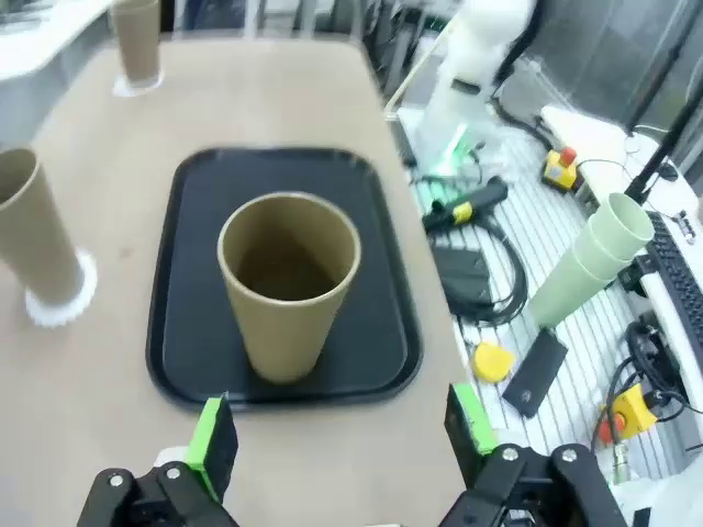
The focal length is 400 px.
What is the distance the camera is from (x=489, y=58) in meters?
0.569

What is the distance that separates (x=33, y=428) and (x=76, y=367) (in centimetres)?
7.8

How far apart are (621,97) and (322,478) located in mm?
2873

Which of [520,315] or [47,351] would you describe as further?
[520,315]

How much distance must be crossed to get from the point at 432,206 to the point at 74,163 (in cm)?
58.0

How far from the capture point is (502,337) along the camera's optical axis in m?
0.592

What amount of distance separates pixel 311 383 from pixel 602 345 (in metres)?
0.568

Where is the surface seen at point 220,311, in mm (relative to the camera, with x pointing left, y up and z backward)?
(122, -38, -379)

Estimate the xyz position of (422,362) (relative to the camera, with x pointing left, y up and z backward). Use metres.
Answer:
(-0.078, -0.090, -0.384)

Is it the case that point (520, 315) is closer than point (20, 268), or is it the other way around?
point (20, 268)

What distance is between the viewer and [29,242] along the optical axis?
10.37 inches

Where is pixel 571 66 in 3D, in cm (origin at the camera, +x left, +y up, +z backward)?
(-169.8, 153.5, -235.6)

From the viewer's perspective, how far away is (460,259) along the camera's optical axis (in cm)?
64.5

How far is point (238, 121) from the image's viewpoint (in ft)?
1.847

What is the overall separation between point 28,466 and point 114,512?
0.311 metres

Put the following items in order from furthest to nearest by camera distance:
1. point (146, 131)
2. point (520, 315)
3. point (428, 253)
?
1. point (520, 315)
2. point (146, 131)
3. point (428, 253)

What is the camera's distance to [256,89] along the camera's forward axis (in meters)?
0.623

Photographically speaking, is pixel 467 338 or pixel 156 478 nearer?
pixel 156 478

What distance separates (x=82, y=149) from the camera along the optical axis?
484mm

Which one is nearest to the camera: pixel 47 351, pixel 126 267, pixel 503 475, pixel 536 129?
pixel 503 475

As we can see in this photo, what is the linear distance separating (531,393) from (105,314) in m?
0.560

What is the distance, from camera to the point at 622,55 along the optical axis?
1.927 m

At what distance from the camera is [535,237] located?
72.8 centimetres
